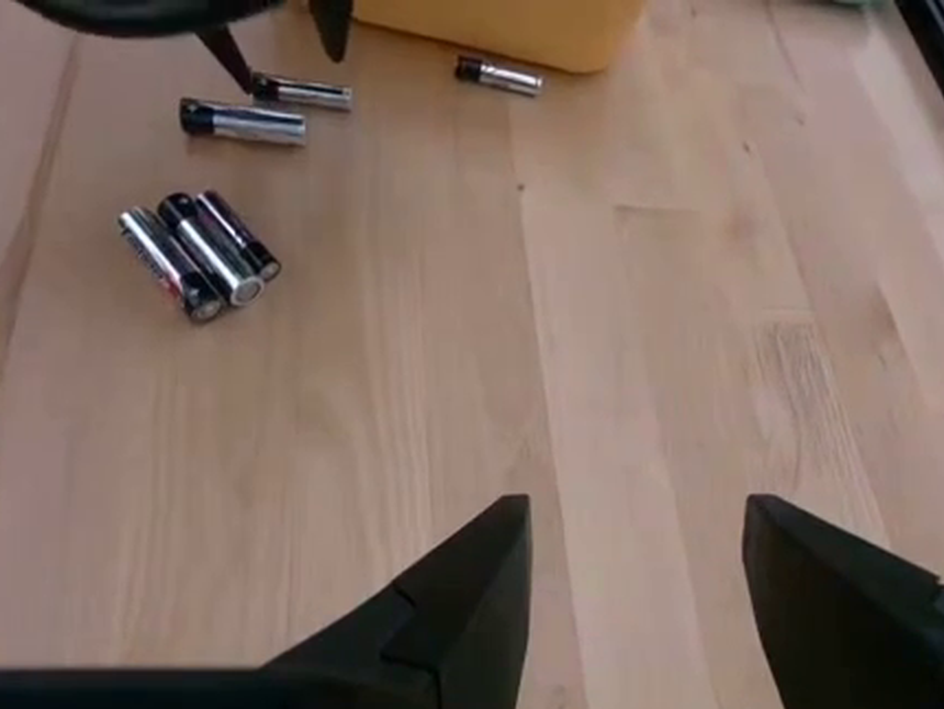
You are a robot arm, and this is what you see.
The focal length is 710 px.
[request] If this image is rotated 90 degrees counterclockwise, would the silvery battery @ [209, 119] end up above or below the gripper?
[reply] below
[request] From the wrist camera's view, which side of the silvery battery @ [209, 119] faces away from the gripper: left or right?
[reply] left
